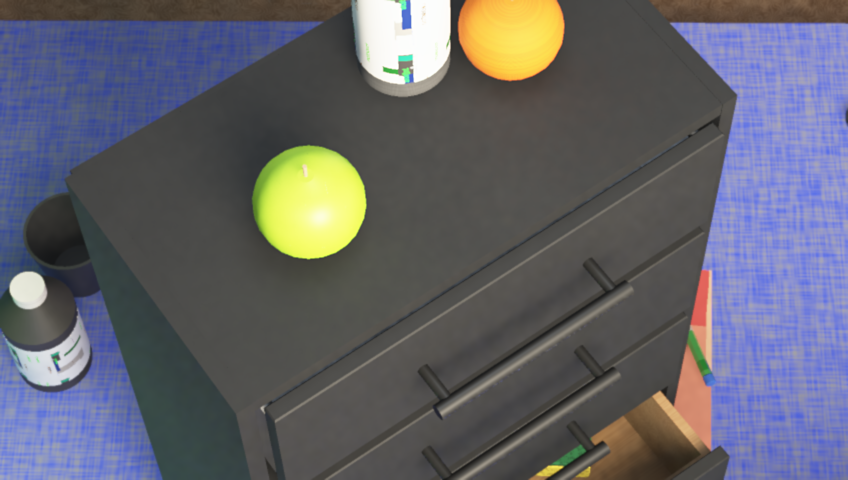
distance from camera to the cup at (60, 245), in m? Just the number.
2.00
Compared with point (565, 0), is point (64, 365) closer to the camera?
no
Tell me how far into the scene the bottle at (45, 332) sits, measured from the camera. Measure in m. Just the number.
1.85
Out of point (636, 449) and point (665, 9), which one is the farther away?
point (665, 9)
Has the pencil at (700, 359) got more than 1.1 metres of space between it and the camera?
yes
